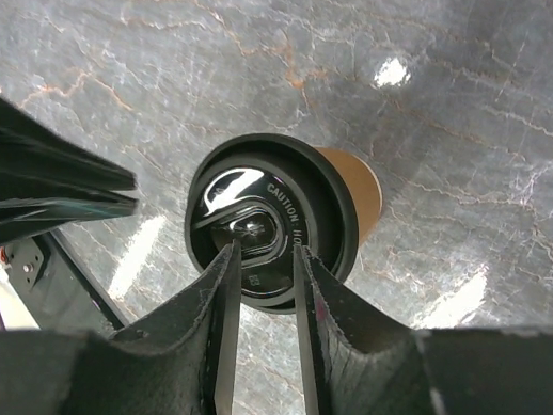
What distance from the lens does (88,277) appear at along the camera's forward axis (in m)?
0.45

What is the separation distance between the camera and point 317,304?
95 millimetres

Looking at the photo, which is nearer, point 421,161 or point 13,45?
point 421,161

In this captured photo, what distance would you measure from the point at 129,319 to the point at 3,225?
0.915ft

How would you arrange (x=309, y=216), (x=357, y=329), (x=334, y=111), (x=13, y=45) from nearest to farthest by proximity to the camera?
(x=357, y=329) → (x=309, y=216) → (x=334, y=111) → (x=13, y=45)

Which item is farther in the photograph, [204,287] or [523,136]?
[523,136]

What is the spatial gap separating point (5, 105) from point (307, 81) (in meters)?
0.18

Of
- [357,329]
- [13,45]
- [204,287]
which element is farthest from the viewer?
[13,45]

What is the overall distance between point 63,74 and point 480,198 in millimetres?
397

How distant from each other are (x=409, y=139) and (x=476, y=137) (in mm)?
37

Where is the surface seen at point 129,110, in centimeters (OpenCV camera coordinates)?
(-13.2, -8.7, 37.1)

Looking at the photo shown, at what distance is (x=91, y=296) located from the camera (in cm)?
45.0

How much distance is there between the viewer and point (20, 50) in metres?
0.45

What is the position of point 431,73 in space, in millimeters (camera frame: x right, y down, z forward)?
(89, -77, 236)

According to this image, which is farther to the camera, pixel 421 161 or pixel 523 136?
pixel 421 161

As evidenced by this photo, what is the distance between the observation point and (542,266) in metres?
0.23

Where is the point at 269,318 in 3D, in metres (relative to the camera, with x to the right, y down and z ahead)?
(-0.005, 0.087, 0.328)

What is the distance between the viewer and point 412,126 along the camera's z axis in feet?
0.81

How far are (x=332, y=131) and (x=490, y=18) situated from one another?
0.11m

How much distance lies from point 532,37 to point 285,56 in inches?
5.70

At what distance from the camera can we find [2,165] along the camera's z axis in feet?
0.46

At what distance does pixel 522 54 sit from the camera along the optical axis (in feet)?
0.70

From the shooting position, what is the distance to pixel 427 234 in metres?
0.25
